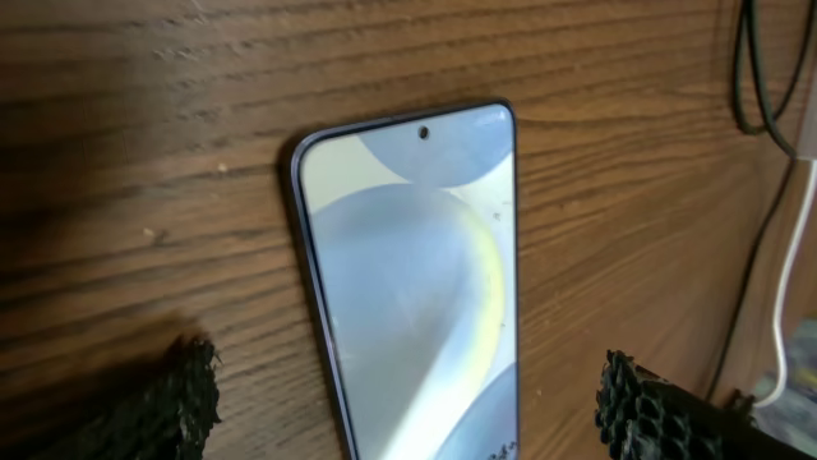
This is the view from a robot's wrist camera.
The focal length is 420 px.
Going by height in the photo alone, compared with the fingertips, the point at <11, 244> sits higher.
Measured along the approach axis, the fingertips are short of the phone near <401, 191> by 3.3 cm.
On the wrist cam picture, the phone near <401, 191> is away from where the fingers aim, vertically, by 3.3 cm up.
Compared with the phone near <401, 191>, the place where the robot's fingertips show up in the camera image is lower.
